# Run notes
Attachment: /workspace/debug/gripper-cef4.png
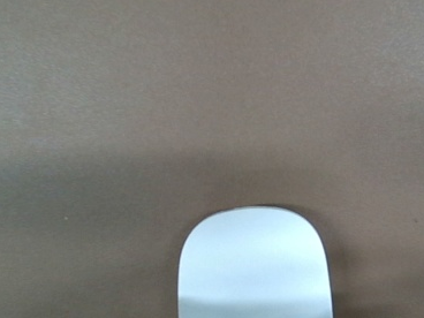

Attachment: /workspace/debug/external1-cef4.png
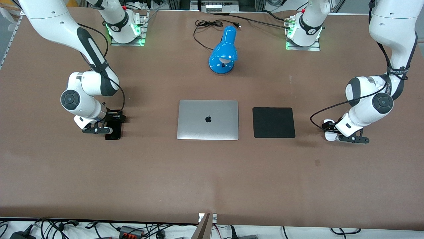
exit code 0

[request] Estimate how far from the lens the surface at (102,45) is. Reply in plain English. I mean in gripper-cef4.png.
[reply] The camera is 7.1 in from the surface at (102,45).
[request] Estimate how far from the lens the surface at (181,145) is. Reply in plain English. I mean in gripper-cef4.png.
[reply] It's roughly 7.0 in from the lens.
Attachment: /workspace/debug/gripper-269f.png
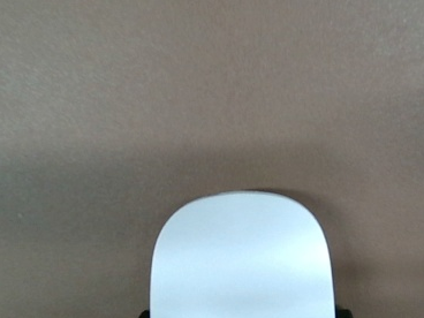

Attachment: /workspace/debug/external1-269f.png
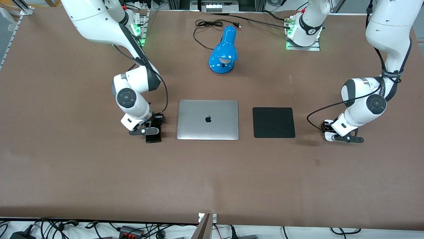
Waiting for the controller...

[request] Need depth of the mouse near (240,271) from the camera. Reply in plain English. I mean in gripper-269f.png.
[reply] Maybe 5.7 in.
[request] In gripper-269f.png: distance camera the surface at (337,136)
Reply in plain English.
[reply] Roughly 5.6 in from the viewpoint.
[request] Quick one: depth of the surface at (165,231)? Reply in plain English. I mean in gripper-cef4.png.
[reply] Close to 7.3 in.
